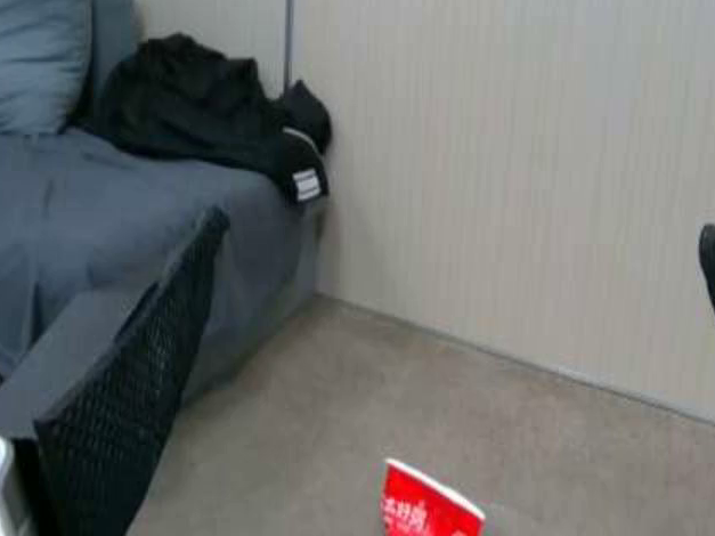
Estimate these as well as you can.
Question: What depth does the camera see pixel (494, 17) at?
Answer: 113.0 centimetres.

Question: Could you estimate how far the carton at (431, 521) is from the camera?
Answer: 73.4 centimetres.

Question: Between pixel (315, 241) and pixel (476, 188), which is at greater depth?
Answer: Pixel (315, 241).

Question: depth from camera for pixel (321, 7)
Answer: 130.5 centimetres.

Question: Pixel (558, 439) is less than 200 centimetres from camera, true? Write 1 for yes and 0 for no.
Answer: 1

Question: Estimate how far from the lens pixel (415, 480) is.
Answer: 76.5 centimetres.

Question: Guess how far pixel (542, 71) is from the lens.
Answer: 110.4 centimetres.

